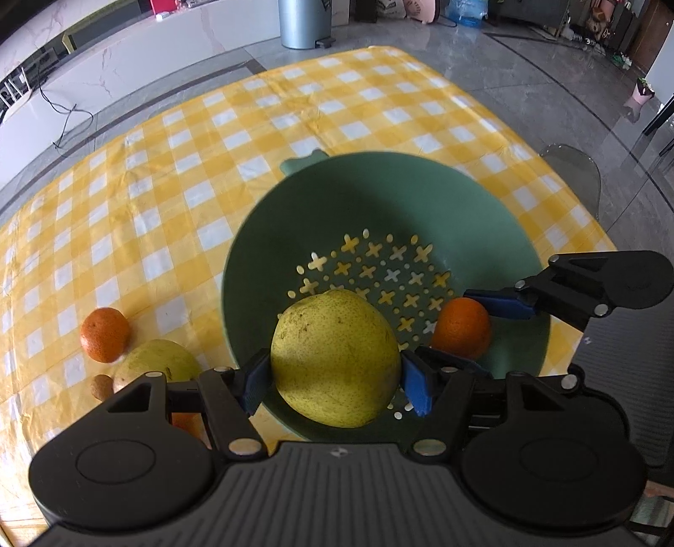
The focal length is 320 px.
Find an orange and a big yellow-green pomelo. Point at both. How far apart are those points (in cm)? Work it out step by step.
Orange: at (462, 333), depth ≈ 17.2 cm
Big yellow-green pomelo: at (335, 357), depth ≈ 12.0 cm
Offset across the image ≈ 7.3 cm
Depth offset = 17.2 − 12.0 = 5.2 cm
Distance = √(offset across the image² + depth offset²) = √(7.3² + 5.2²) = 9.0 cm
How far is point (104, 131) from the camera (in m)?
0.960
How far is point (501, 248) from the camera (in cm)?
20.3
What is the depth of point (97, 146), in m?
0.924
